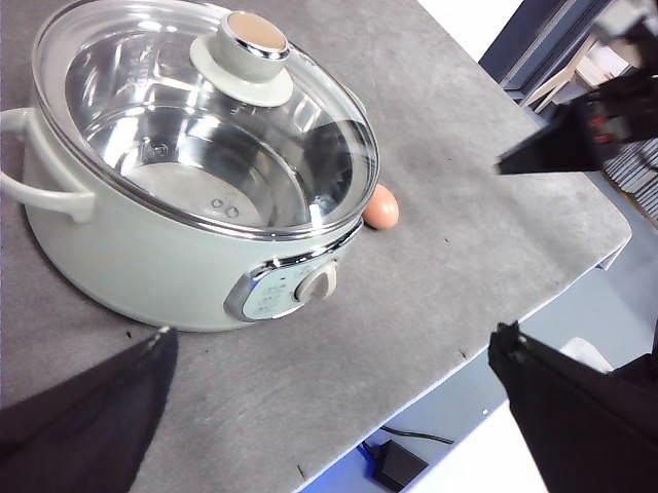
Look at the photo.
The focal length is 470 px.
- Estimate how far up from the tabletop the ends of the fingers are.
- 233 millimeters.
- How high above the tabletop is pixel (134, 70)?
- 104 millimeters.
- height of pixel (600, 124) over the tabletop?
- 229 millimeters.
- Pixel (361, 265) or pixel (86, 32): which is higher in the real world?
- Pixel (86, 32).
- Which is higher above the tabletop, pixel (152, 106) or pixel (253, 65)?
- Pixel (253, 65).
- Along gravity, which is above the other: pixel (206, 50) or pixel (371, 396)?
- Pixel (206, 50).
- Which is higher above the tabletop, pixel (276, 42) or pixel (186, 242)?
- Pixel (276, 42).
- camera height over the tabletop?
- 339 millimeters.
